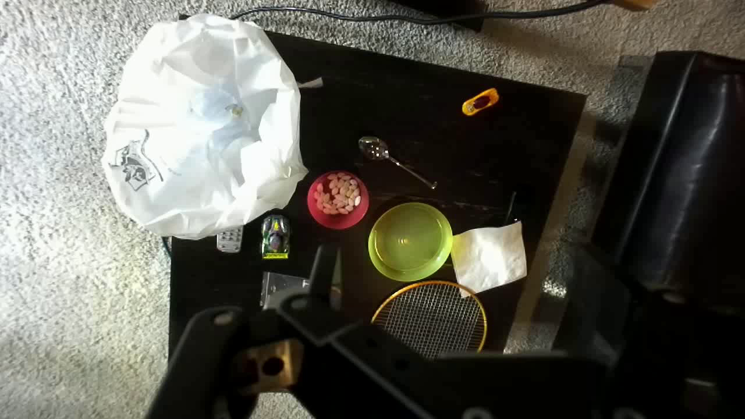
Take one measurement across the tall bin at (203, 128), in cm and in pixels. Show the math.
Physical size ≈ 25.6 cm
Edges: (106, 135), (299, 117)
Apparent size = √((299 − 106)² + (135 − 117)²) = 194 px
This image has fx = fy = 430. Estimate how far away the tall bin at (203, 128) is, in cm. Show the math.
Distance from the camera = focal length × physical size / apparent size = 430 × 25.6 / 194 = 56.7 cm
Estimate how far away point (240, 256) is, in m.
0.90
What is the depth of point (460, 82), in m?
0.84
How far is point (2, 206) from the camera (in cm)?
124.9
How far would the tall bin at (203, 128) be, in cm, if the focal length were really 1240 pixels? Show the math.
Distance from the camera = focal length × physical size / apparent size = 1240 × 25.6 / 194 = 163.6 cm
